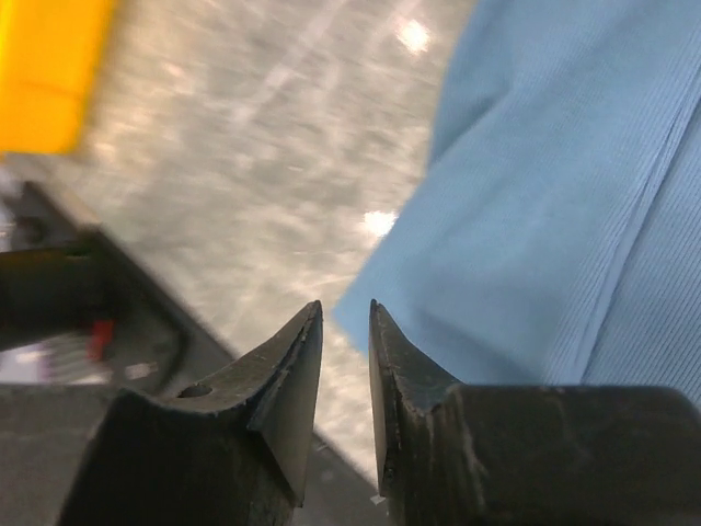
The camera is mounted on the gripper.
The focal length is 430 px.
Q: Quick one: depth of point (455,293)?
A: It's roughly 0.198 m from the lens.
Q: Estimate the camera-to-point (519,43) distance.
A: That's 0.174 m.
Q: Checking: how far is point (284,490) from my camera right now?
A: Around 0.094 m.
